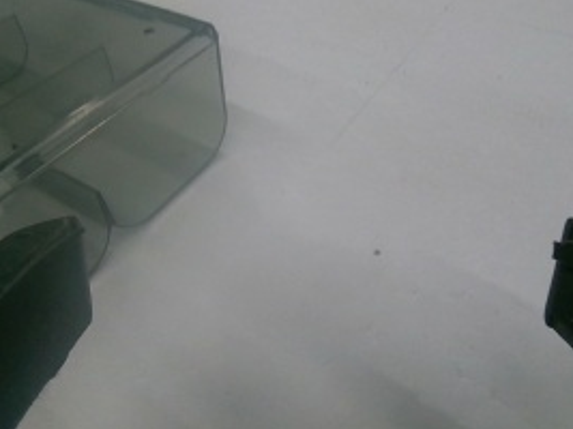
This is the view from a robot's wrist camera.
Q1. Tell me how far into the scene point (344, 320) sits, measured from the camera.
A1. Approximately 13.2 centimetres.

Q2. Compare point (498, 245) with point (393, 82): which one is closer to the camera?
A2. Point (498, 245).

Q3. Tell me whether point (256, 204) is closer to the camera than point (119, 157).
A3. No.

